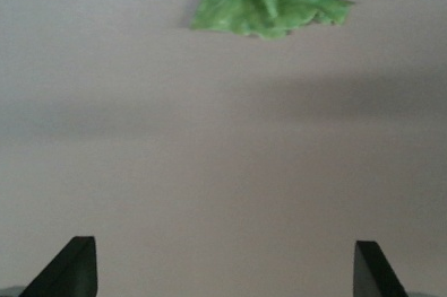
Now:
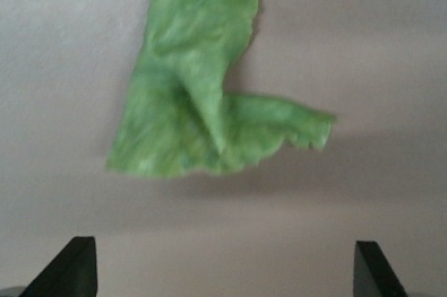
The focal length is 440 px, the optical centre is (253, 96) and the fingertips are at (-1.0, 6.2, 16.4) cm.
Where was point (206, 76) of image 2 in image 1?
out of view
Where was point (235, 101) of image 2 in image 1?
out of view
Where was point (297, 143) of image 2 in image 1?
[323, 20]
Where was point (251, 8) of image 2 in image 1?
out of view
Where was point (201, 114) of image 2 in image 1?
out of view
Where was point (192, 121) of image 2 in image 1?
[251, 0]
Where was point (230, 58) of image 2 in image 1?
out of view
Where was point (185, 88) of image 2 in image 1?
out of view
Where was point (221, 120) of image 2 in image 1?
out of view
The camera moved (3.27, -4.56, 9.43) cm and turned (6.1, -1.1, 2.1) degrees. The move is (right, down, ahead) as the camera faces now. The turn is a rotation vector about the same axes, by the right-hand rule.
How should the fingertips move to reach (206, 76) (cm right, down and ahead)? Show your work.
In image 1: out of view, so can't triangulate
Depth by eye ≈ 19.9 cm
Right of the camera = (x − centre x) × depth ÷ focal length = (206 − 253) × 19.9 ÷ 440 = -2.1 cm
Down from the camera = (y − centre y) × depth ÷ focal length = (76 − 96) × 19.9 ÷ 440 = -0.9 cm
From the fingertips = (right, down, depth) − fingertips = (-2.1, -0.9, 19.9) − (-1.0, 6.2, 16.4) = (-1.1, -7.1, 3.5) cm
Between the fingers? no
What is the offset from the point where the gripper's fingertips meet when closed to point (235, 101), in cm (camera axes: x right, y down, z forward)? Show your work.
In image 1: out of view, so can't triangulate
Depth by eye ≈ 21.8 cm
Right of the camera = (x − centre x) × depth ÷ focal length = (235 − 253) × 21.8 ÷ 440 = -0.9 cm
Down from the camera = (y − centre y) × depth ÷ focal length = (101 − 96) × 21.8 ÷ 440 = 0.2 cm
From the fingertips = (right, down, depth) − fingertips = (-0.9, 0.2, 21.8) − (-1.0, 6.2, 16.4) = (0.1, -6.0, 5.4) cm
Between the fingers? no
